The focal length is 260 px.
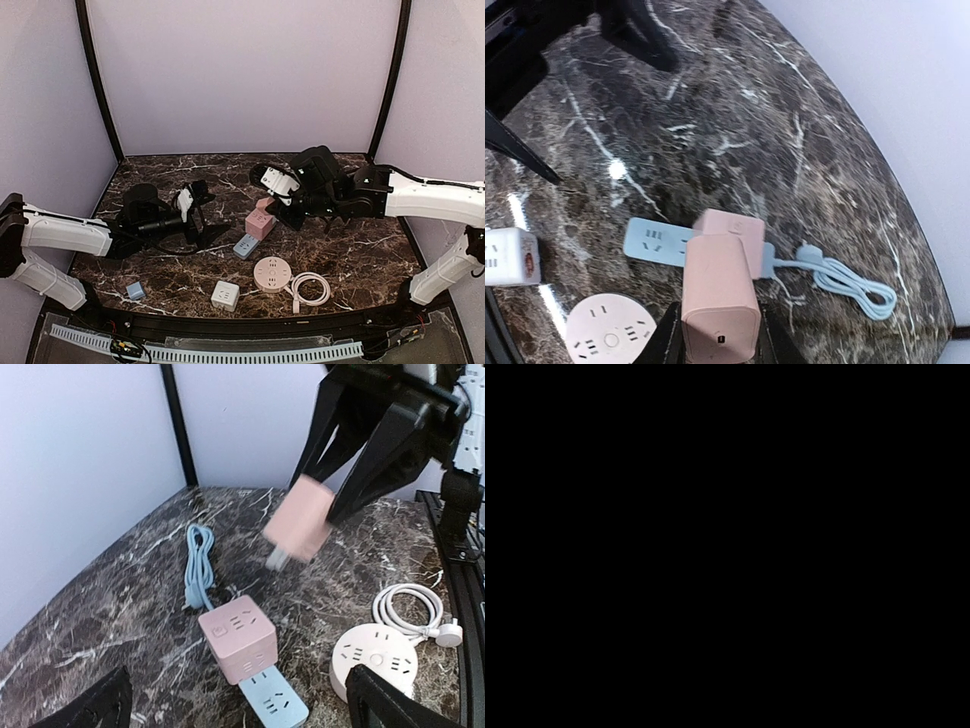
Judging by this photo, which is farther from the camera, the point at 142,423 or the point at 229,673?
the point at 142,423

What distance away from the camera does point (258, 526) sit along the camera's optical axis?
0.550m

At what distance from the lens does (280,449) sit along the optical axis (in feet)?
2.353

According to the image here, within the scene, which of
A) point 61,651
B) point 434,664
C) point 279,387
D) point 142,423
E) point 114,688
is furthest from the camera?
point 142,423

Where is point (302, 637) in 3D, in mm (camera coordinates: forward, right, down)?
(313, 85, 115)

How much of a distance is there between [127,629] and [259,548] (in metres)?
0.272

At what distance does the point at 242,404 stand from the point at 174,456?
0.281m

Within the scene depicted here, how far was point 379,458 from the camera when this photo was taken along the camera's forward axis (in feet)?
0.382

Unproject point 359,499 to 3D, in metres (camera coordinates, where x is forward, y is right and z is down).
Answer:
(0.143, 0.074, -0.029)

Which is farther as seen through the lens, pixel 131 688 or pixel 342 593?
pixel 342 593

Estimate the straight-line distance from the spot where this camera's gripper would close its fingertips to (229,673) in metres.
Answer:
0.155

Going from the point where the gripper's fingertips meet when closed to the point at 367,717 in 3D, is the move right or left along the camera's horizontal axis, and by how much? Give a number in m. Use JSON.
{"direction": "right", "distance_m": 0.048}

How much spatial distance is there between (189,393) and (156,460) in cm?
24.3

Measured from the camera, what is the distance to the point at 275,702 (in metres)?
0.223

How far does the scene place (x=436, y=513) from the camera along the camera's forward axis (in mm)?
467

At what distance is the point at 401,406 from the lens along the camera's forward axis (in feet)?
0.341

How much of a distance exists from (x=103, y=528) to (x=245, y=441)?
47.8 centimetres

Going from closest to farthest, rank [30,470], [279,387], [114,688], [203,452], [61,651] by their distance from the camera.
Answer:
[114,688] < [61,651] < [30,470] < [279,387] < [203,452]

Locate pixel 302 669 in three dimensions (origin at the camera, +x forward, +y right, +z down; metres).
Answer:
(0.274, 0.078, 0.143)

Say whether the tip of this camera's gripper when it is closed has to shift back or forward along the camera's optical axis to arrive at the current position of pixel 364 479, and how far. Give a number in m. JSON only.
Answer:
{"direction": "forward", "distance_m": 0.033}

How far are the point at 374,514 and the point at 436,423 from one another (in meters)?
0.460

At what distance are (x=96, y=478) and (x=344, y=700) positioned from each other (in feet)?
2.140

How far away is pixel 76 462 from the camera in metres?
0.498

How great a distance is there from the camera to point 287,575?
1.348 feet

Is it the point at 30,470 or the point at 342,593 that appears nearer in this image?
the point at 342,593

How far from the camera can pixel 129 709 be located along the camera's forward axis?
0.280 feet

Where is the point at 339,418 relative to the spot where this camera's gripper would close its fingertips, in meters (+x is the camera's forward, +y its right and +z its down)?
(0.051, 0.064, -0.136)
